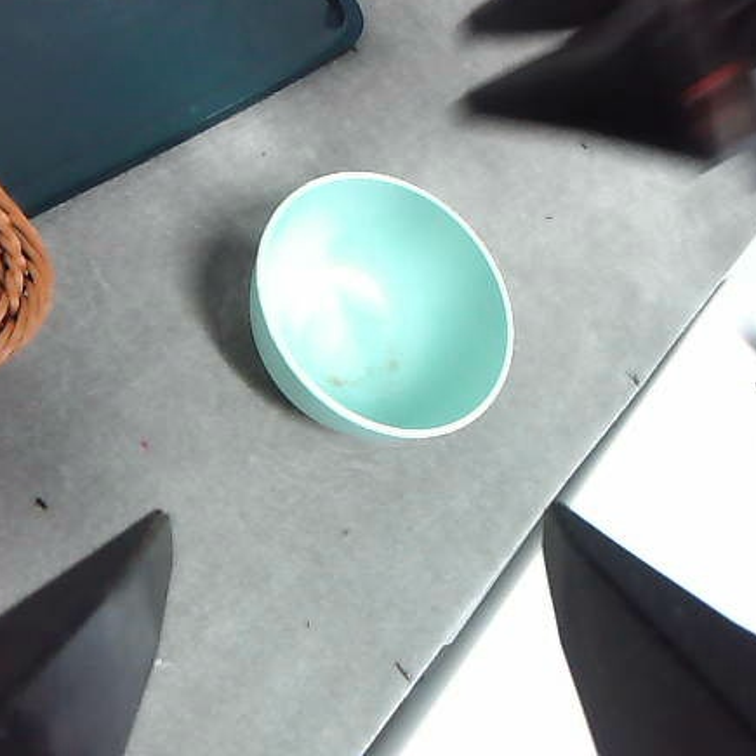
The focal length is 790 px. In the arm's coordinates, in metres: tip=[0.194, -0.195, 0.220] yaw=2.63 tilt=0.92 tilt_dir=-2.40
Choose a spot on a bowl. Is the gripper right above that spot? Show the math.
Bowl: at (379, 303)
Where the gripper would land: (150, 671)
Gap right in the image ≈ 0.090 m
Gap up in the image ≈ 0.173 m
Image right, in the arm's axes = (cos(yaw), sin(yaw)) = (cos(2.63), sin(2.63)) = (-0.872, 0.490)
Image up, in the arm's axes = (-sin(yaw), cos(yaw)) = (-0.490, -0.872)
Move = gap right × image right + gap up × image up = 0.090 × (-0.872, 0.490) + 0.173 × (-0.490, -0.872) = (-0.163, -0.107) m
New position = tip + move = (0.194, -0.195) + (-0.163, -0.107) = (0.031, -0.302) m
Distance to move = √((-0.163)² + (-0.107)²) = 0.195 m
Lined up (within 0.02 m)? 0.195 ≥ 0.02, so no
